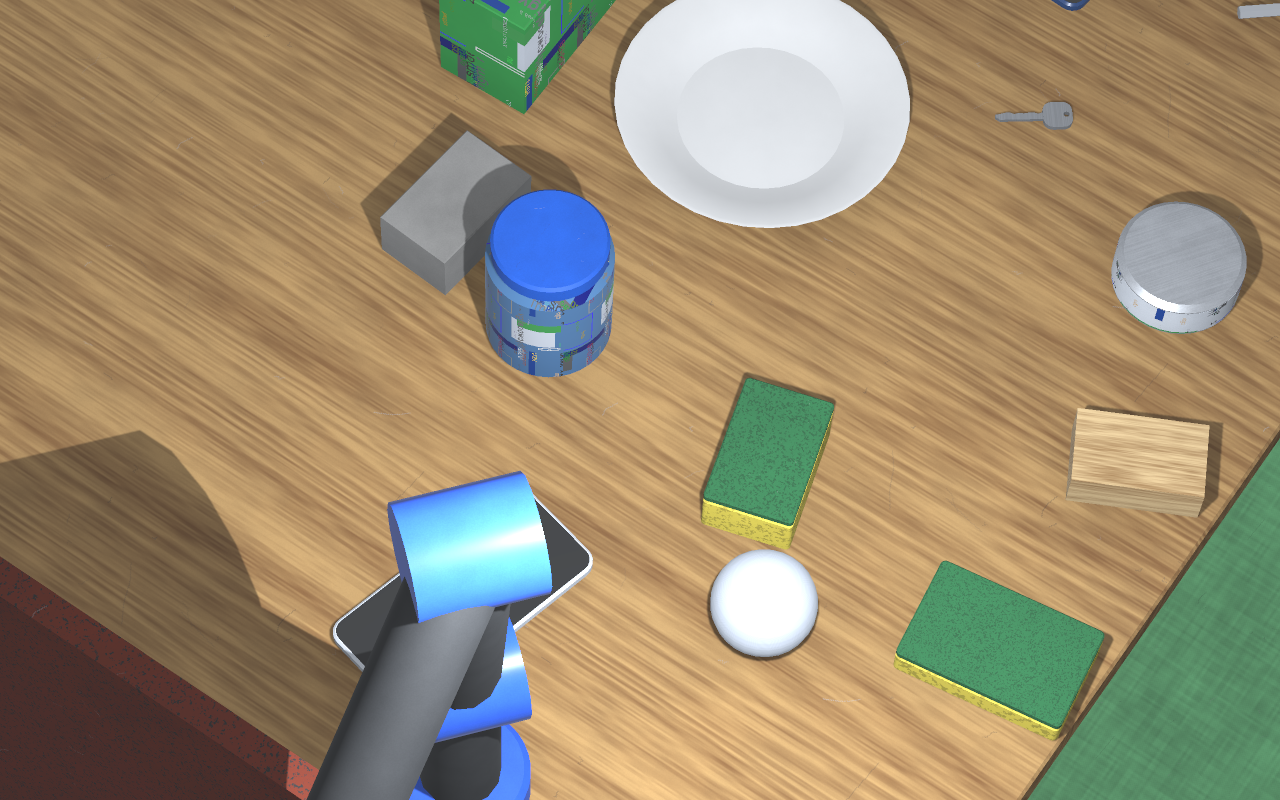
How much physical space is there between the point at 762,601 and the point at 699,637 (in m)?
0.07

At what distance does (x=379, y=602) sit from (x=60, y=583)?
0.20 m

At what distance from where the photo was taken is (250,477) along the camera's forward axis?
7.963 feet

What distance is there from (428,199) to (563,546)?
25.3 centimetres

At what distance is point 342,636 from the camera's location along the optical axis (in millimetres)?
2367

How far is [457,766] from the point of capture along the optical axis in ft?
7.33

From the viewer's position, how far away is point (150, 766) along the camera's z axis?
89.68 inches

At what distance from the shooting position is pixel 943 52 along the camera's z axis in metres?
2.60

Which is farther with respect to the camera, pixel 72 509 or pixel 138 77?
pixel 138 77

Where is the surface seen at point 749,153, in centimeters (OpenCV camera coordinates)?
(7.3, -16.5, 255.1)

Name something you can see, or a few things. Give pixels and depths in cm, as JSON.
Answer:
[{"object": "box", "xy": [452, 212], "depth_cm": 247.7}, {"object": "sponge", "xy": [998, 650], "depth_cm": 235.8}]

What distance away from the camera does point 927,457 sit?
8.035 feet

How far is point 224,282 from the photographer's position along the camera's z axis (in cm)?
249.5

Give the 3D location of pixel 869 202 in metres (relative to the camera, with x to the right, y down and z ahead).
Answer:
(0.153, -0.132, 2.540)

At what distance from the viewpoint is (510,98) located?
2558 mm

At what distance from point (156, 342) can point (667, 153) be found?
0.36 meters

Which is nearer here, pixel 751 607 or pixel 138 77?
pixel 751 607
